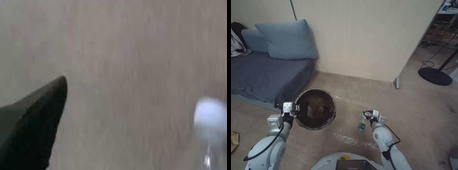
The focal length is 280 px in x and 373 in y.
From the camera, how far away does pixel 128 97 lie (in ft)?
0.909

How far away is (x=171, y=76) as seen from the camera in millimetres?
266

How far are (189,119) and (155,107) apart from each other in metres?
0.034

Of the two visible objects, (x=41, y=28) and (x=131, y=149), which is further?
(x=41, y=28)

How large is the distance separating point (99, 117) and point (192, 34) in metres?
0.110

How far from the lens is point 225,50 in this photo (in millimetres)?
253

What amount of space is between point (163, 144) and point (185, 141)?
19 mm

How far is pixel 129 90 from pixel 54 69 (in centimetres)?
9.0

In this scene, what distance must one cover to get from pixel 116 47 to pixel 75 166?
0.098 m

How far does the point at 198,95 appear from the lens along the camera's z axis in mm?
250

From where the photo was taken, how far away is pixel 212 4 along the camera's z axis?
272 mm

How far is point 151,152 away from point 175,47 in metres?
0.081

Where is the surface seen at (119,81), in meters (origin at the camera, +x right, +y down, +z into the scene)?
(0.007, -0.002, 0.286)

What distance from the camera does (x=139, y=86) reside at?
27.6 cm

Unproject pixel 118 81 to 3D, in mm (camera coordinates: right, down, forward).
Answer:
(6, -2, 286)

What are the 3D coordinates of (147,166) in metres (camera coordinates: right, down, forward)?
(0.031, 0.054, 0.250)

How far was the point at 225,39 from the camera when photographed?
0.840 feet

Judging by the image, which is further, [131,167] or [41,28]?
[41,28]

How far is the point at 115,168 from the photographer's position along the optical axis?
260 millimetres

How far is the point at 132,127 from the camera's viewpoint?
0.266m
